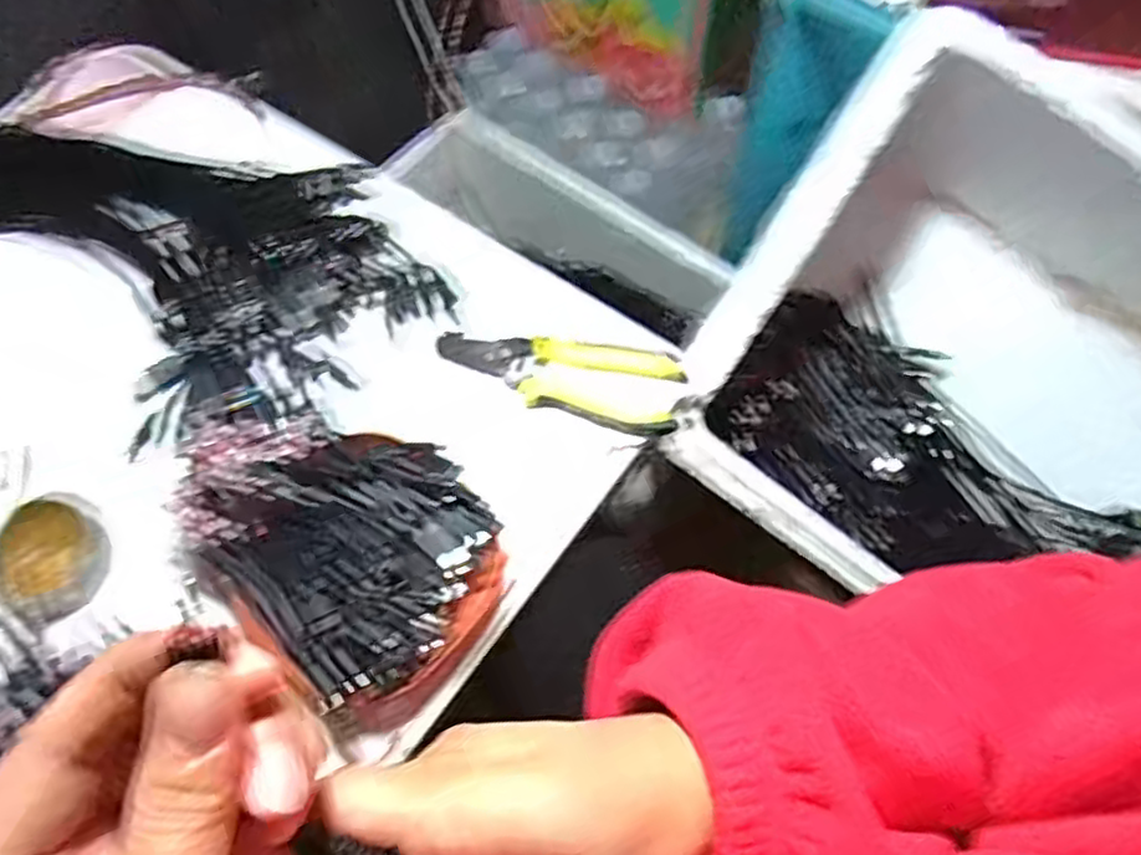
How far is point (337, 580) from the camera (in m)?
0.409
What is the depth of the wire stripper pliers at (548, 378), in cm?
50.4
